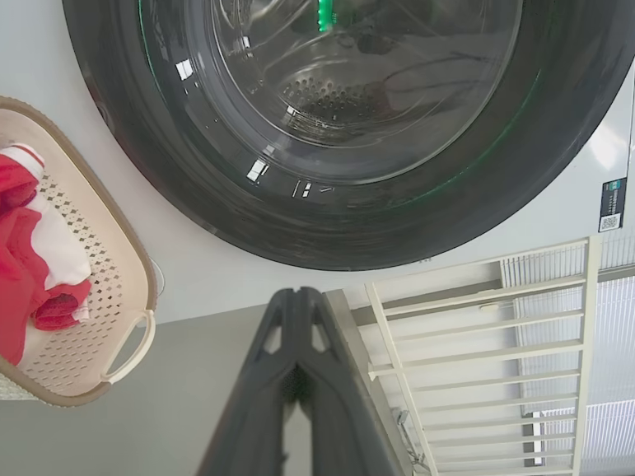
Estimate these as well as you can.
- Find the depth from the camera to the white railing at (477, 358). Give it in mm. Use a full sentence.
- The white railing at (477, 358) appears at a camera distance of 1875 mm.
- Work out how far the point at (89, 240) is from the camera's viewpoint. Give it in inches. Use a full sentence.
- The point at (89, 240) has a depth from the camera of 19.5 in.
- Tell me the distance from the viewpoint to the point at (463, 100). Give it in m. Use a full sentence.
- Measured from the camera, the point at (463, 100) is 0.399 m away.
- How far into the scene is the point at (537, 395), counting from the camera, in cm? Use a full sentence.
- The estimated depth of the point at (537, 395) from the camera is 192.5 cm.
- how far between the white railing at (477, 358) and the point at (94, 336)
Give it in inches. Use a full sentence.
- The white railing at (477, 358) and the point at (94, 336) sit about 70.2 in from each other.
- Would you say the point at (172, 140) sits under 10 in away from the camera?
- No
